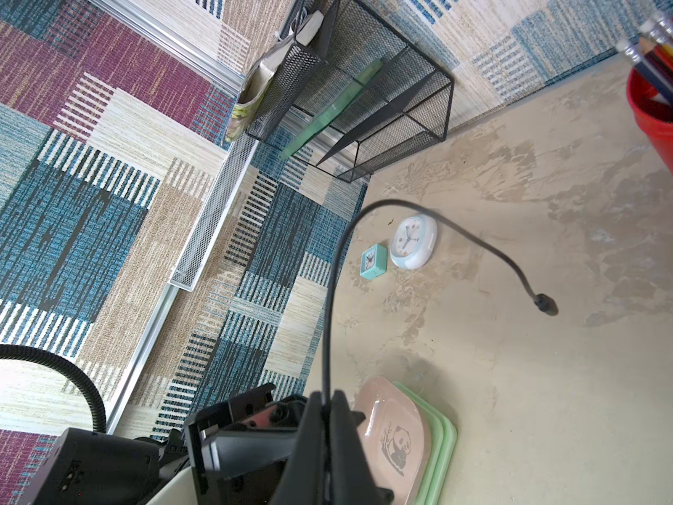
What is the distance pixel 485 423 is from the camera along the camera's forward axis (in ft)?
1.197

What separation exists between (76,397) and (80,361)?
6.8cm

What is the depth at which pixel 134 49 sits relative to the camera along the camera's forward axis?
64.4cm

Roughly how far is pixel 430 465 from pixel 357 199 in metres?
0.704

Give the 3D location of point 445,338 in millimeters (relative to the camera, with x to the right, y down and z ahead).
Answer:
(173, 128, 456)

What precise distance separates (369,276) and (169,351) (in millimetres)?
510

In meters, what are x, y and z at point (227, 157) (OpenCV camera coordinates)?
(-0.258, -0.210, 0.660)

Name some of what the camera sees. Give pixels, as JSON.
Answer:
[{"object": "black cable", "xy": [328, 333]}]

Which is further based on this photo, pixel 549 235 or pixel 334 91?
pixel 334 91

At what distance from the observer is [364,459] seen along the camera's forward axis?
0.221 feet

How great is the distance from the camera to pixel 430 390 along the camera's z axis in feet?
1.463

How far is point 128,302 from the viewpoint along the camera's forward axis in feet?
2.072

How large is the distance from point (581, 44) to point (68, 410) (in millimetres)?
1105

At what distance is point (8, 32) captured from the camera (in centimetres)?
54.3

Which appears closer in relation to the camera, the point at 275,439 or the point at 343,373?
the point at 275,439

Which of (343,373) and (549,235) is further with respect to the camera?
(343,373)

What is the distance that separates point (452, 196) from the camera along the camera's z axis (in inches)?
22.06

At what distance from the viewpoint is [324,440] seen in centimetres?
7.5
